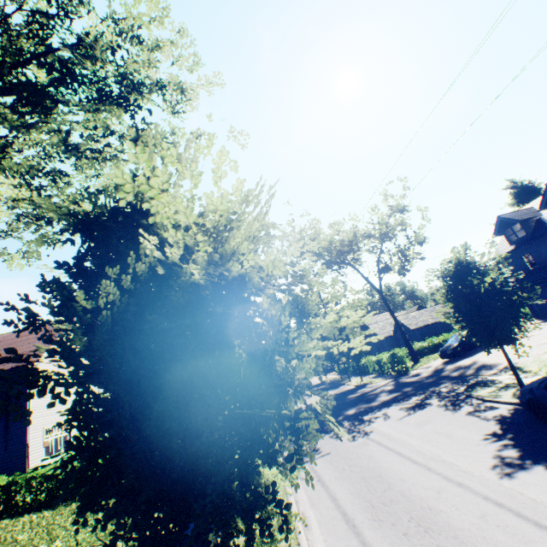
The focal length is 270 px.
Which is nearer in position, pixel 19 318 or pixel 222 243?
pixel 19 318

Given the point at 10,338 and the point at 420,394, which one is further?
the point at 10,338

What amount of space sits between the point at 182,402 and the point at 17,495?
59.2 ft

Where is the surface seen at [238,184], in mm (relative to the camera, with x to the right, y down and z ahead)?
(-308, -793, 2430)

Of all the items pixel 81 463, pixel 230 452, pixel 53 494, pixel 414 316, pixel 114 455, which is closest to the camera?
pixel 230 452

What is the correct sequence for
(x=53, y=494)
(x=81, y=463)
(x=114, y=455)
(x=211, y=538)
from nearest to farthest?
(x=114, y=455) < (x=211, y=538) < (x=81, y=463) < (x=53, y=494)

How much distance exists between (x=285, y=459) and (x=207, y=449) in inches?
34.7

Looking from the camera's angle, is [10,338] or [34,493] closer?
[34,493]

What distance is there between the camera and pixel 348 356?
28.8 m

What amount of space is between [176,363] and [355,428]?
13304mm

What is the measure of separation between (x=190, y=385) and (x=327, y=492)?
807 centimetres

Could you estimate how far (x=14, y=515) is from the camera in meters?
12.0

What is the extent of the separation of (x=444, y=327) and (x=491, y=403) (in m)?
31.3

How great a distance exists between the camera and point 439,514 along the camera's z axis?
5633mm

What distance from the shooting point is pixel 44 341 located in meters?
2.98

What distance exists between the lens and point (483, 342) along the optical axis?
11.7 meters

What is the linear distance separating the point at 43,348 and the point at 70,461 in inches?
62.6

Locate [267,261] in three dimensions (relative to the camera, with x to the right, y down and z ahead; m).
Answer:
(-0.08, -0.16, 3.60)

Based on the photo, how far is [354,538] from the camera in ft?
18.7

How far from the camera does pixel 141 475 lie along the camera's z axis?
239 centimetres

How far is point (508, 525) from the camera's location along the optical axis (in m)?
4.86

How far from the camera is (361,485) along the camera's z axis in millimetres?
7730

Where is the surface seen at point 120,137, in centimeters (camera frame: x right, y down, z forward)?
(-372, -332, 666)
